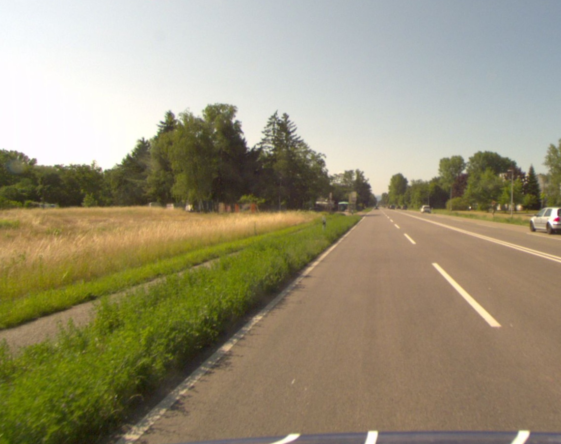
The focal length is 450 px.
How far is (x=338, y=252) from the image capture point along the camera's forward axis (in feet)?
51.9

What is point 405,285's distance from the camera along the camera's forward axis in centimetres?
883

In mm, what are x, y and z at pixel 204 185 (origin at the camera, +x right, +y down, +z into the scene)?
(-10455, -5504, 70612)

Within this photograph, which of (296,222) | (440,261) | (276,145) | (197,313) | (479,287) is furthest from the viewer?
(276,145)

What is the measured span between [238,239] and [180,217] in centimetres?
2974

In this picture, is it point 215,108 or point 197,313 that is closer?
point 197,313

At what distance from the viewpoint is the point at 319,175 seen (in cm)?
7002

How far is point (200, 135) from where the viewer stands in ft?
223

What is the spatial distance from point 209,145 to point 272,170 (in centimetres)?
960

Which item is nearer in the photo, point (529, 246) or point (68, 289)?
point (68, 289)

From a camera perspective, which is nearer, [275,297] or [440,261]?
[275,297]

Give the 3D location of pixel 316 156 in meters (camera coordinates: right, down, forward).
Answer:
(6.26, -10.54, 71.80)

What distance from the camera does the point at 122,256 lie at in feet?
43.0

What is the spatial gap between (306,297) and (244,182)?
63168mm

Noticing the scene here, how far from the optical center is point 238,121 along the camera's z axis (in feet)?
240

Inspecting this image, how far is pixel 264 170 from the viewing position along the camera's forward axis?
70.4 m

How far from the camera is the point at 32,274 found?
9899 millimetres

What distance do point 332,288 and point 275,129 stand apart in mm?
64789

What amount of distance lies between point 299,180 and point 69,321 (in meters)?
60.4

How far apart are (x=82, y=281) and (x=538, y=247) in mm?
13605

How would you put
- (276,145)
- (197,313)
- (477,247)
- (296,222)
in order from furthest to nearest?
(276,145) > (296,222) > (477,247) > (197,313)

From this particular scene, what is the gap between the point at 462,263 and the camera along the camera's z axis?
1142cm

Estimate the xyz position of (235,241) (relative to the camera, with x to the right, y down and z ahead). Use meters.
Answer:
(-1.79, 0.84, 21.12)
